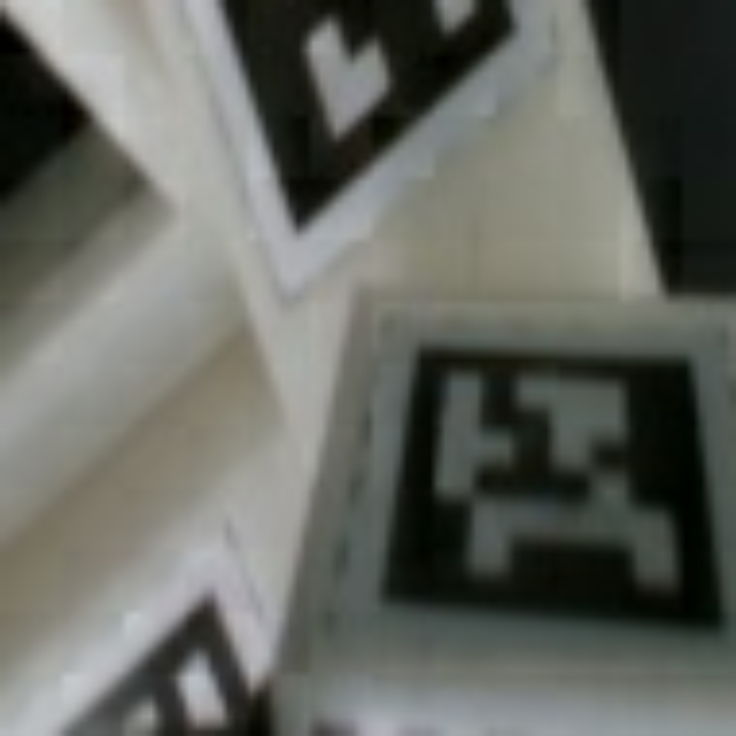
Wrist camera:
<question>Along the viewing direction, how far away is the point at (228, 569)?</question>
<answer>Roughly 14.8 cm</answer>
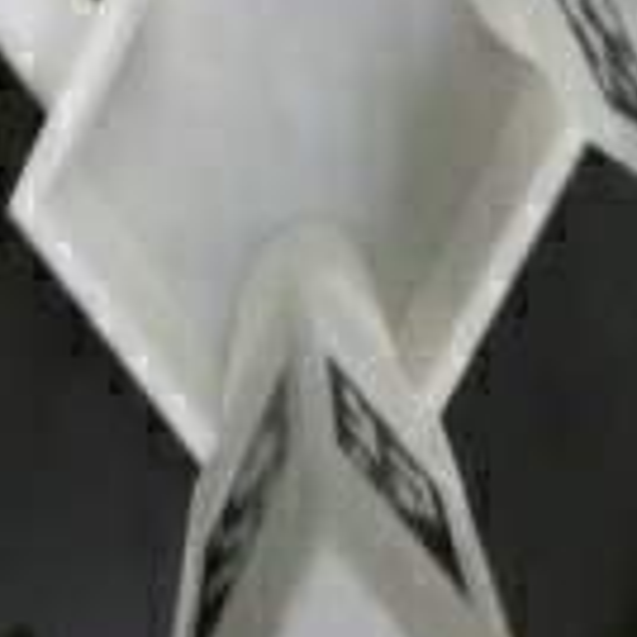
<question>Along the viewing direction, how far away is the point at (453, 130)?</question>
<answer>Roughly 15.7 cm</answer>
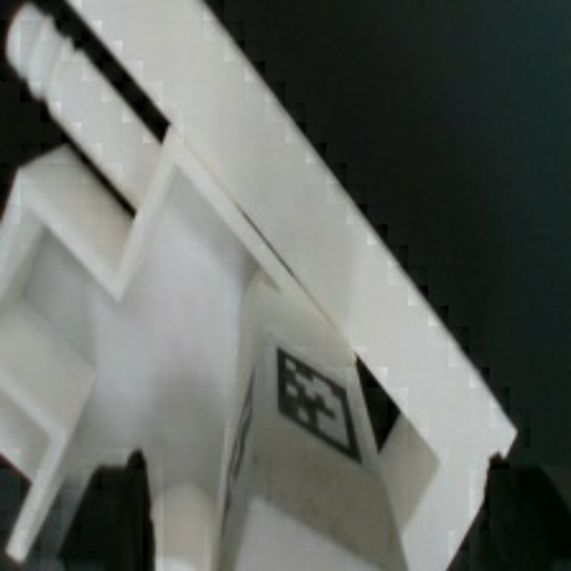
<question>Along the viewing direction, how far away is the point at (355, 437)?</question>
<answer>Roughly 9.6 cm</answer>
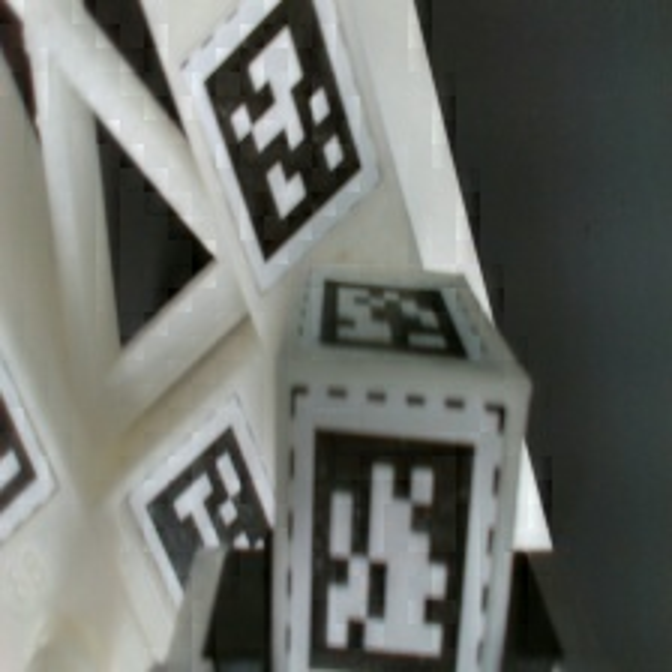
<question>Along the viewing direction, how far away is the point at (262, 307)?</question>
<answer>Roughly 8.7 cm</answer>
